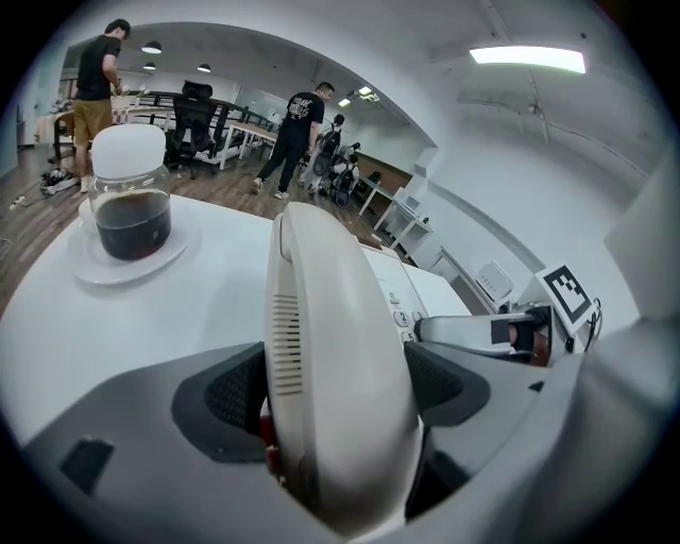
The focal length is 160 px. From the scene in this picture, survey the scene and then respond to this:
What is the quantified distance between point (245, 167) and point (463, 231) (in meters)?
3.721

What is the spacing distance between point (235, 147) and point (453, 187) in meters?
4.367

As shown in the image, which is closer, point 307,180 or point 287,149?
point 287,149

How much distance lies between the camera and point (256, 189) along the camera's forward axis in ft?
5.898

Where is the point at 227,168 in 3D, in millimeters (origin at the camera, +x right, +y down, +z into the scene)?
(-1724, -1542, 1950)

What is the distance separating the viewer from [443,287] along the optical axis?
1.506ft

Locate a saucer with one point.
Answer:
[96,261]

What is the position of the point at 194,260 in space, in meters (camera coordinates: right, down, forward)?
(-0.139, -0.007, 0.123)

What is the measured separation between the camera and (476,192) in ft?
5.950

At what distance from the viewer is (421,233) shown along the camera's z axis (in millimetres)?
2722

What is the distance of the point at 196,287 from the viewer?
0.110 m

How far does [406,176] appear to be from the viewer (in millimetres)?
3278

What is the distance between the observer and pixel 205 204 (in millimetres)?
177

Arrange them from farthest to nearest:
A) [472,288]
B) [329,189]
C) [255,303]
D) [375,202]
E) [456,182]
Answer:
[375,202] → [329,189] → [456,182] → [472,288] → [255,303]

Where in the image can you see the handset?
[318, 277]

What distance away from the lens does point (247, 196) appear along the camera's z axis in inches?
65.21

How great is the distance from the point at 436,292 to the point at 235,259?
457mm

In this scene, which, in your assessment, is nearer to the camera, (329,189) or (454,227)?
(454,227)

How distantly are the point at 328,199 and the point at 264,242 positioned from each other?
3.255 metres
